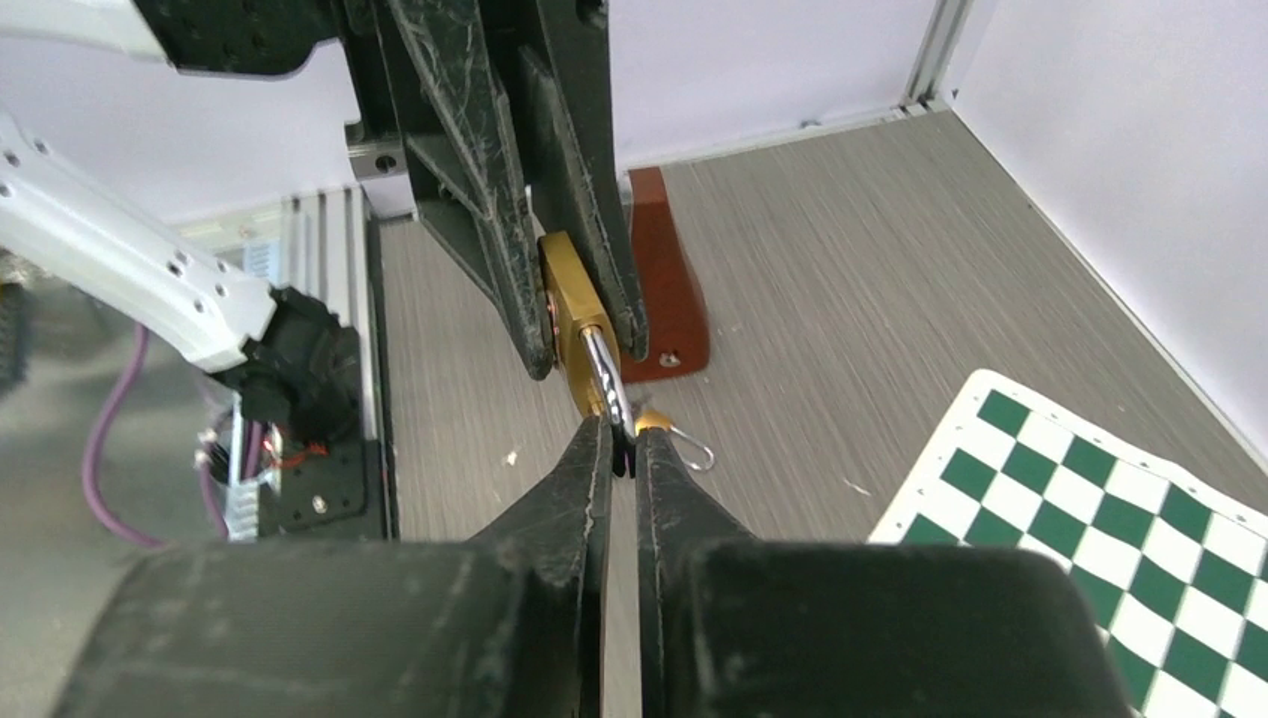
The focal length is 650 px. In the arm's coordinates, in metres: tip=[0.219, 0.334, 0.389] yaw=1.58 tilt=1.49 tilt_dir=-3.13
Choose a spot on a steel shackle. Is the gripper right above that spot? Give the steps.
Steel shackle: at (600, 374)
Where the gripper would land: (644, 689)
Error right in the image ≈ -0.005 m
Error up in the image ≈ 0.008 m
Image right, in the arm's axes = (cos(yaw), sin(yaw)) = (cos(1.58), sin(1.58)) = (-0.009, 1.000)
Image up, in the arm's axes = (-sin(yaw), cos(yaw)) = (-1.000, -0.009)
Move = error right × image right + error up × image up = -0.005 × (-0.009, 1.000) + 0.008 × (-1.000, -0.009) = (-0.008, -0.005) m
New position = tip + move = (0.219, 0.334) + (-0.008, -0.005) = (0.211, 0.329) m
Length of the move = √((-0.008)² + (-0.005)²) = 0.009 m
Lined up (within 0.02 m)? 0.009 < 0.02, so yes
